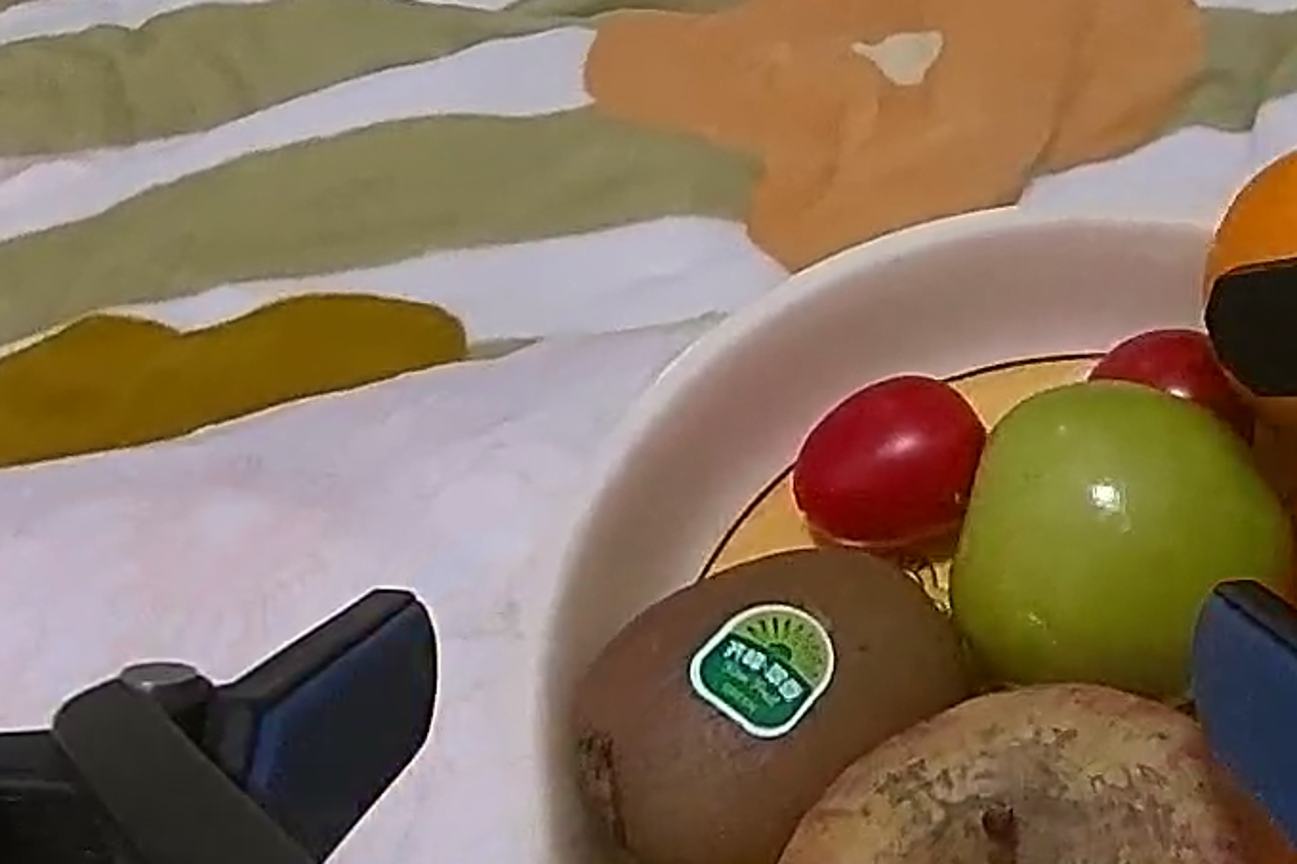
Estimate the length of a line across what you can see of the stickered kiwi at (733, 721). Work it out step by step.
Actual span: about 6.0 cm
Opposite edges: (618, 836), (892, 564)
Span in pixels = sqrt((892 - 618)^2 + (836 - 564)^2) = 386 px
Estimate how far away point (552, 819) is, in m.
0.200
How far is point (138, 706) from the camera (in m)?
0.097
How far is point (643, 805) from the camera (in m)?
0.200
